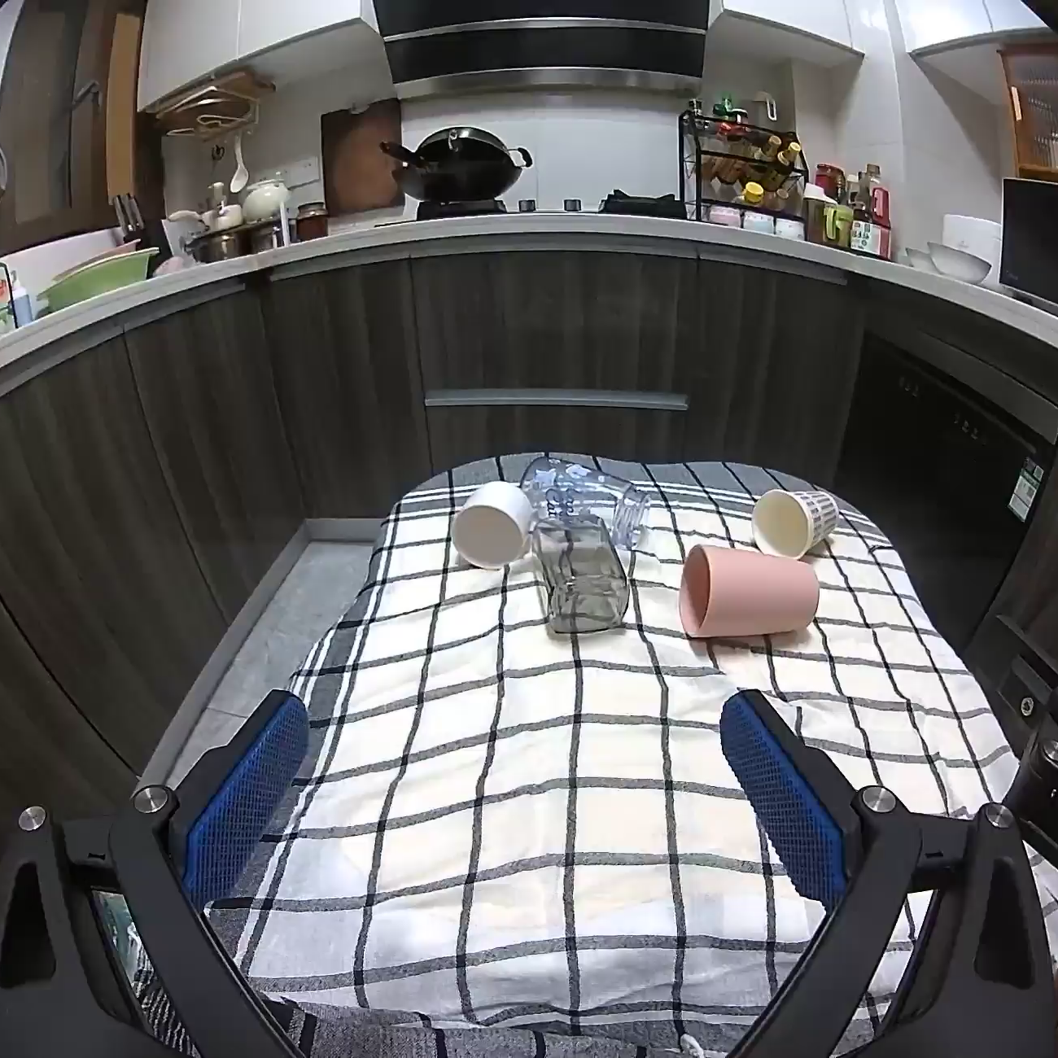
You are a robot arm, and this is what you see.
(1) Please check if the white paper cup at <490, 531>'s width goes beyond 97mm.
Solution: No
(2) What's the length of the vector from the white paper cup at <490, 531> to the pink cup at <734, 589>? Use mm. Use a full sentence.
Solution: The distance separating the white paper cup at <490, 531> and the pink cup at <734, 589> is roughly 221mm.
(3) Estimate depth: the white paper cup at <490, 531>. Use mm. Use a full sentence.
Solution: In camera coordinates, the white paper cup at <490, 531> has a depth of 459mm.
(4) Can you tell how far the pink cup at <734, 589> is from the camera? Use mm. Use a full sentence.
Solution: Measured from the camera, the pink cup at <734, 589> is 357mm away.
